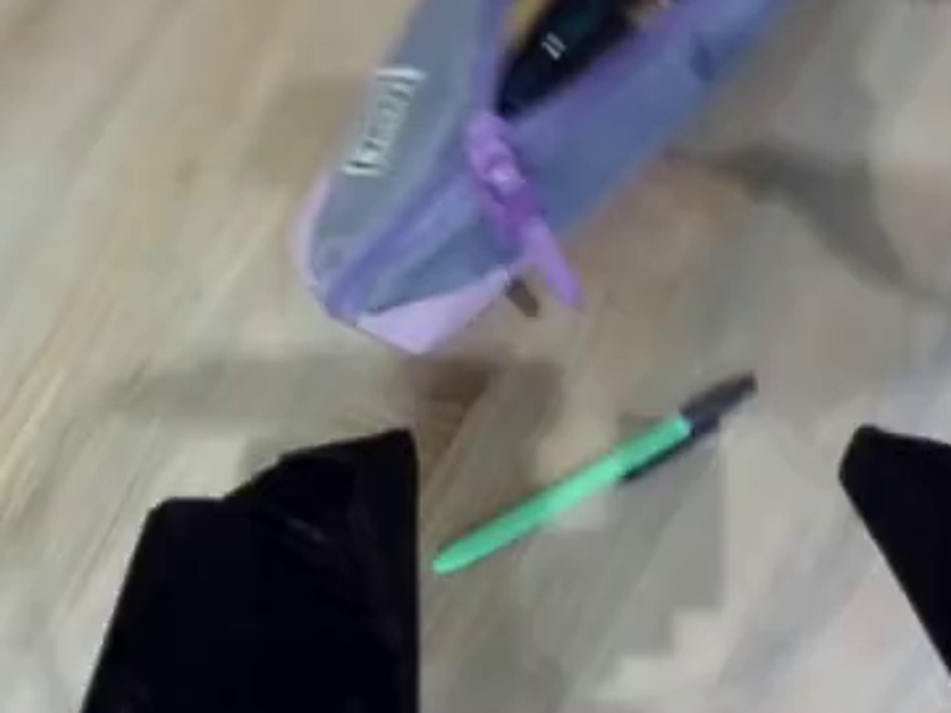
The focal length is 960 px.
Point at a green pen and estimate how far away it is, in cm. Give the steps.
Position in the image: (635, 458)
Edge pixels: (441, 572), (755, 383)
Apparent size = √((755 − 441)² + (572 − 383)²) = 366 px
Actual size ≈ 14.6 cm
Distance = focal length × actual size / apparent size = 960 × 14.6 / 366 = 38.3 cm
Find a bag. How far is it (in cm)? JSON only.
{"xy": [458, 191], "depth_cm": 29.8}
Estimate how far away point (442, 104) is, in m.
0.304
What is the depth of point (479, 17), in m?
0.297
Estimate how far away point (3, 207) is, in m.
0.380
